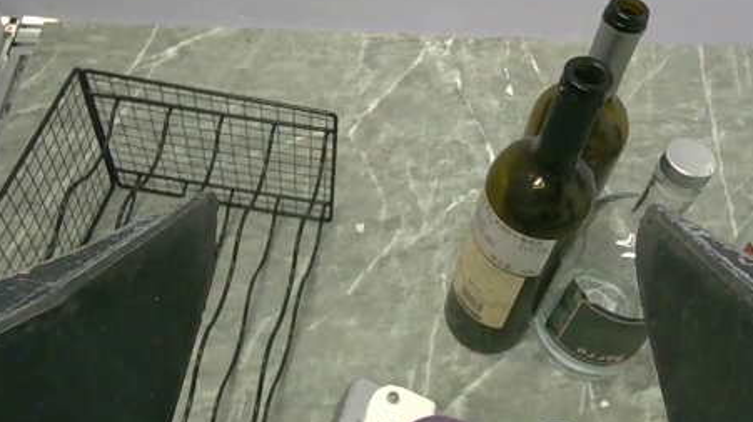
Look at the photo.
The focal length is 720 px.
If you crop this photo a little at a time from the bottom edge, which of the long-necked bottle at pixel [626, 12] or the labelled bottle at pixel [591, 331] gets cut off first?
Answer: the labelled bottle
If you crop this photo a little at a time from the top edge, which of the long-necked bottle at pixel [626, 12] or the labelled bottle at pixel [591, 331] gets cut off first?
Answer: the long-necked bottle
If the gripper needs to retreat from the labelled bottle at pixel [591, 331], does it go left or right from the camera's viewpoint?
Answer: left
